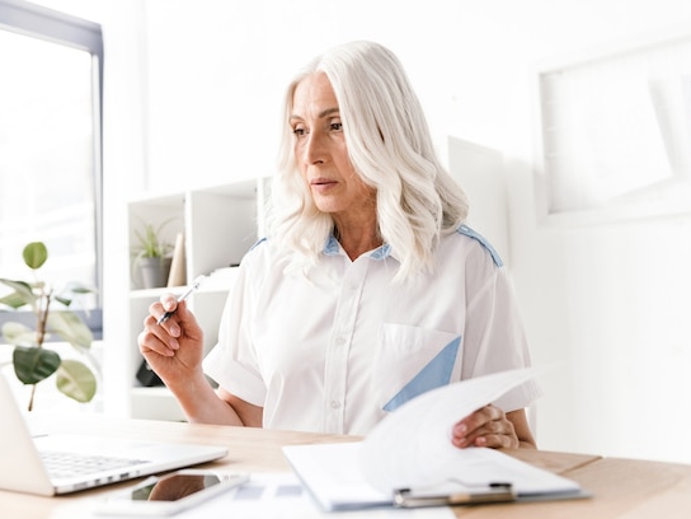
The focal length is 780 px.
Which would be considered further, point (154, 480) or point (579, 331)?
point (579, 331)

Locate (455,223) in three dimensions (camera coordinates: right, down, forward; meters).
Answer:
(0.22, -0.07, 1.59)

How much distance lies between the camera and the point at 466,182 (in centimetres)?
222

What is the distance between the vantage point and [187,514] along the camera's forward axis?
1.97 feet

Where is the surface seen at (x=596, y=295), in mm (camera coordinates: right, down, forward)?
(698, 101, 2179)

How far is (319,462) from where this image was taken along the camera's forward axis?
74 centimetres

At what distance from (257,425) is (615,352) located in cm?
106

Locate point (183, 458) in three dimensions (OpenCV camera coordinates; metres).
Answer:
(-0.17, 0.21, 0.80)

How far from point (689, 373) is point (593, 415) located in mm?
289

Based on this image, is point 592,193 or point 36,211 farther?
point 36,211

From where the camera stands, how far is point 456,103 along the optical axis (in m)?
2.49

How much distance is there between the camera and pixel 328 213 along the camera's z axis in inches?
63.4

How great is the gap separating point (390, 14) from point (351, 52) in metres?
1.19

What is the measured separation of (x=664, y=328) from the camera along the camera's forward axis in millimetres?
2066

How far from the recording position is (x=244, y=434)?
1052 mm

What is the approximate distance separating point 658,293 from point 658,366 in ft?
0.64

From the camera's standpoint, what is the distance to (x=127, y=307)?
10.1ft

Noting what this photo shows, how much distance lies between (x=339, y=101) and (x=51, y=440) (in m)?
0.84

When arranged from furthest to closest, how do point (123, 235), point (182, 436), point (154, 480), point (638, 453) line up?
point (123, 235), point (638, 453), point (182, 436), point (154, 480)

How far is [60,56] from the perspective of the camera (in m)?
3.54

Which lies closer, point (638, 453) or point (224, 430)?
point (224, 430)

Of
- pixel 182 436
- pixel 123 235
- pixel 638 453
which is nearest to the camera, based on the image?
pixel 182 436

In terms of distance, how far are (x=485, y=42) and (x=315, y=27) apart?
0.75 m
